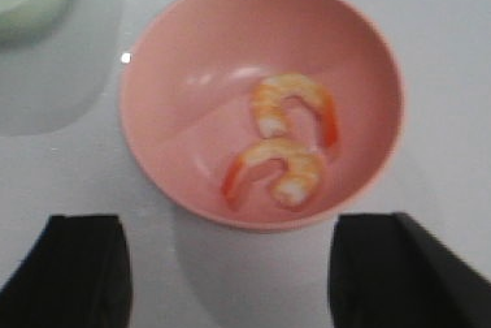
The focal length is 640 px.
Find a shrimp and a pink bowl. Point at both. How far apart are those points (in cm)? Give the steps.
Shrimp: pixel (300, 180), depth ≈ 32.3 cm
Pink bowl: pixel (234, 33), depth ≈ 34.9 cm
Offset across the image ≈ 8.3 cm
Depth offset = 34.9 - 32.3 = 2.6 cm
Total distance = sqrt(offset across the image^2 + depth offset^2) = sqrt(8.3^2 + 2.6^2) = 8.7 cm
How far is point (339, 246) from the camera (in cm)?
10.9
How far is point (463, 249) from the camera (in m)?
0.32
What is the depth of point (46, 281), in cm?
9.5
